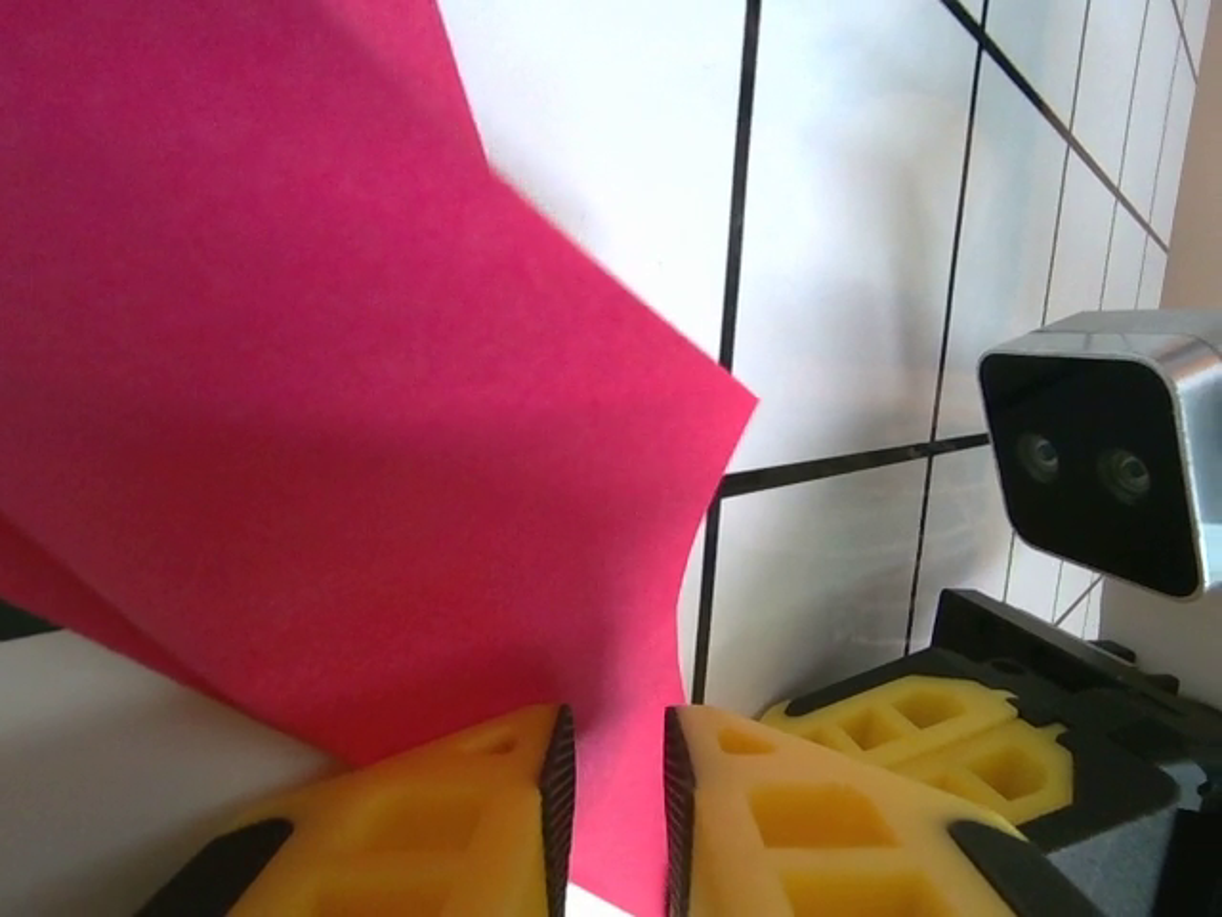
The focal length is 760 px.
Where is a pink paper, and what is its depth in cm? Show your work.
Position in the image: (358, 459)
Edge pixels: (283, 728), (408, 42)
Size in pixels = sqrt((408 - 283)^2 + (728 - 42)^2) = 697 px
Physical size ≈ 6.2 cm
Depth = focal length * physical size / size in pixels = 760 * 6.2 / 697 = 6.8 cm
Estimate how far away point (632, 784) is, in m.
0.11
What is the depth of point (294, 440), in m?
0.06
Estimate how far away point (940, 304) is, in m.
0.18
